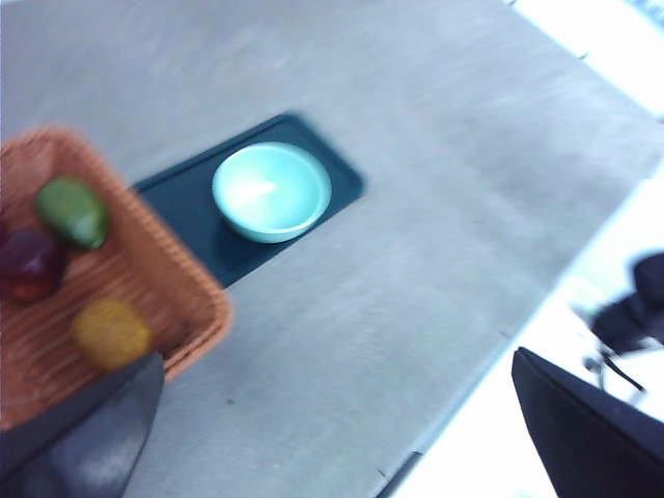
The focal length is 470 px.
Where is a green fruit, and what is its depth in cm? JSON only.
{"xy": [70, 208], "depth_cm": 44.4}
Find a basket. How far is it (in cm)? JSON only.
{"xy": [141, 267], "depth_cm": 47.7}
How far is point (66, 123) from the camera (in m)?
0.57
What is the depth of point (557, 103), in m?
0.83
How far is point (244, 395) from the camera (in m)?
0.45
